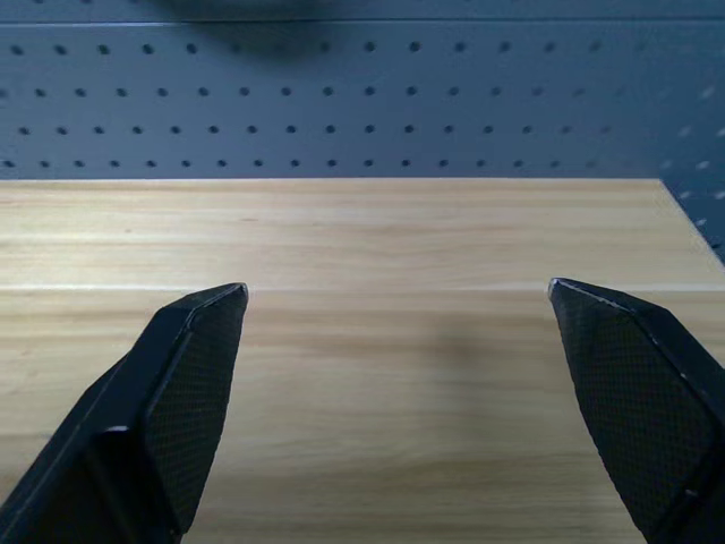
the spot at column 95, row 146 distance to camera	0.270 m
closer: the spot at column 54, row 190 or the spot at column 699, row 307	the spot at column 699, row 307
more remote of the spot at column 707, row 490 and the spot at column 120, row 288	the spot at column 120, row 288
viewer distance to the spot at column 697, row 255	0.233 m
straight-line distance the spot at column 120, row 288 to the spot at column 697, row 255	0.297 m
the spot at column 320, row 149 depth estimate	0.272 m
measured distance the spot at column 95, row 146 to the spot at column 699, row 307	0.340 m
